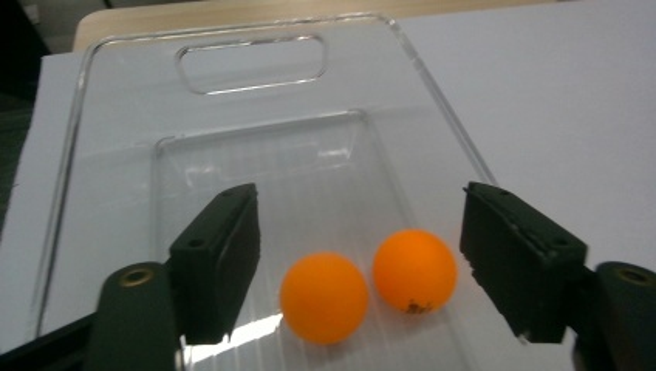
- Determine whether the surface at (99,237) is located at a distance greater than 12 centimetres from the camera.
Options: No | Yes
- Yes
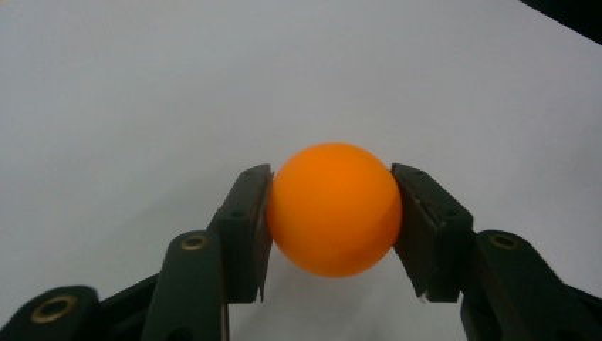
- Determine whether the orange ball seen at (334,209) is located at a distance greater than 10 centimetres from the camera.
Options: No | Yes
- No
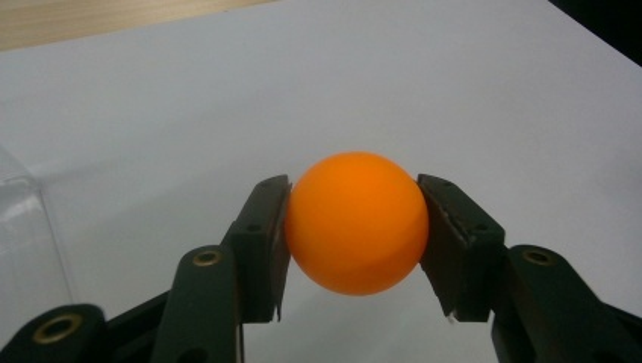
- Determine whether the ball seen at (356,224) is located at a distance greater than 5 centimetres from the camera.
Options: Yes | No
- Yes
